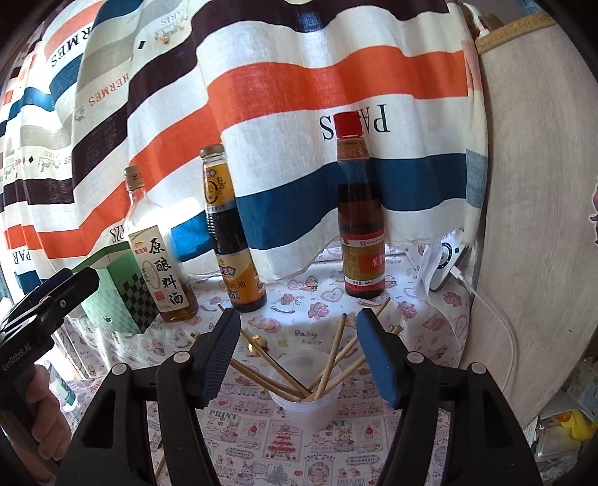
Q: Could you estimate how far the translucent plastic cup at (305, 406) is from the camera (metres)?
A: 0.223 m
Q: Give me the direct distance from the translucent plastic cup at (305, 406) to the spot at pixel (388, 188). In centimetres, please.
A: 27.7 cm
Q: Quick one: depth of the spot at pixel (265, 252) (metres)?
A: 0.261 m
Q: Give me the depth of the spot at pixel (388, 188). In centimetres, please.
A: 25.6 cm
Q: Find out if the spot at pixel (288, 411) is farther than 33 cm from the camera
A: no
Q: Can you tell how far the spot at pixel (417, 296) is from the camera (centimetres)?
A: 30.0 cm
